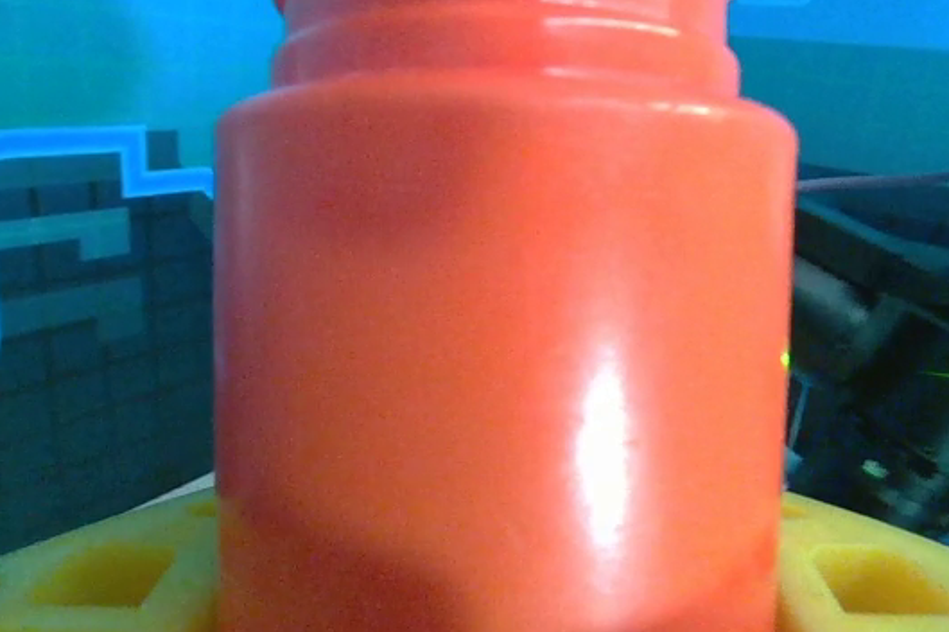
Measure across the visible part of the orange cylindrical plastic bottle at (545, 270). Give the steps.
Physical span ≈ 5.0 cm
Endpoints: (217, 270), (788, 270)
Apparent span = 788 - 217 = 571 px
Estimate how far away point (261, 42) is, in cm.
54.2
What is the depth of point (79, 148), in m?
0.451
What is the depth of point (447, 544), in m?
0.050
